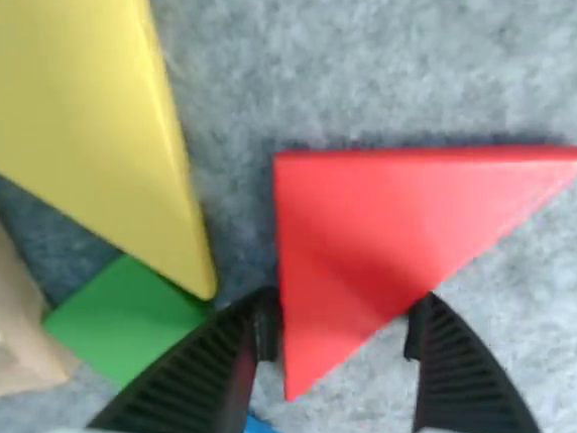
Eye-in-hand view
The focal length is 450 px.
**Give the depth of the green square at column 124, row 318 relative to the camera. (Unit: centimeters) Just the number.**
12

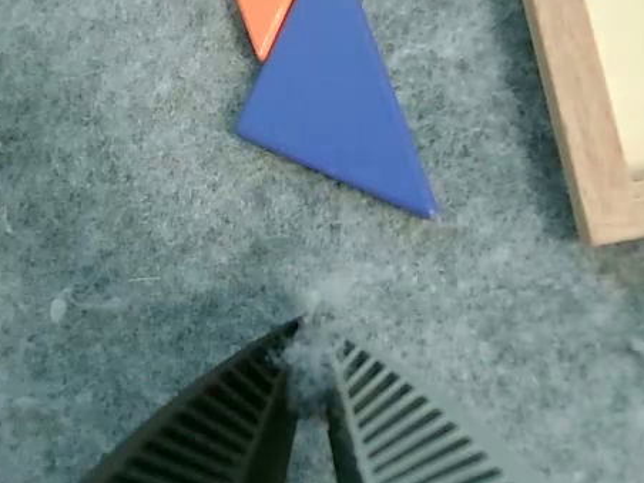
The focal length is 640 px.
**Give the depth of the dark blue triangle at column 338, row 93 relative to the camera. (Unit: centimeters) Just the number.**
14

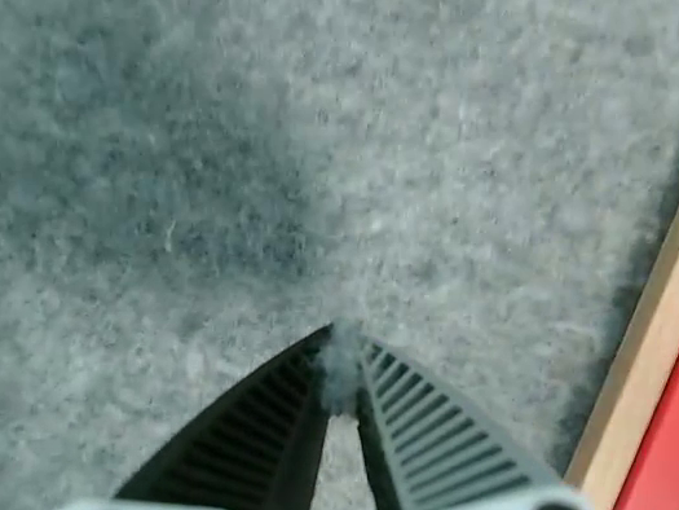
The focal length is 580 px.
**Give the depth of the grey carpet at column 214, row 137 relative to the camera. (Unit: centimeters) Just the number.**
15

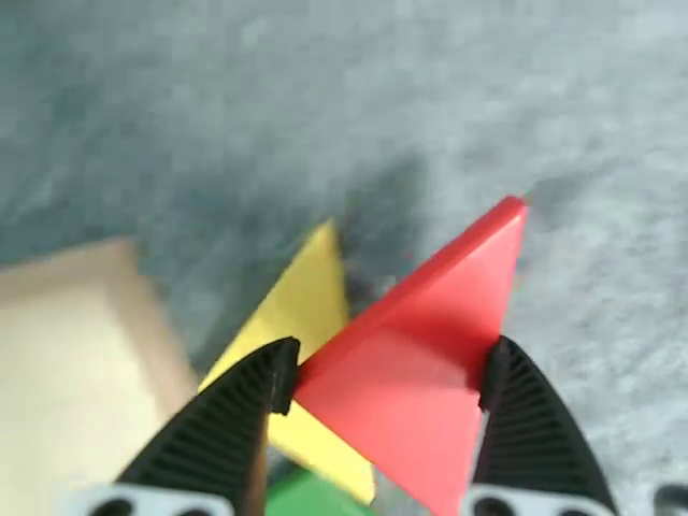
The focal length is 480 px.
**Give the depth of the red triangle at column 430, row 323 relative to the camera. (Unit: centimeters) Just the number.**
11

